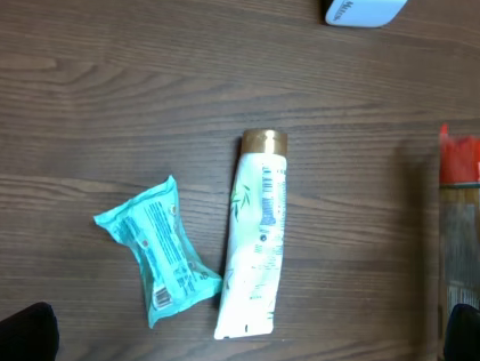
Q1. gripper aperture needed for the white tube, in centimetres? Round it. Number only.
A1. 5

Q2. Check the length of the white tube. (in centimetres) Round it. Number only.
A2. 21

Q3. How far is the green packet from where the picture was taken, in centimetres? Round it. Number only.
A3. 35

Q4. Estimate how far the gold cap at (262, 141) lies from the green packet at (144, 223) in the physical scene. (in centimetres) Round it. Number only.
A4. 14

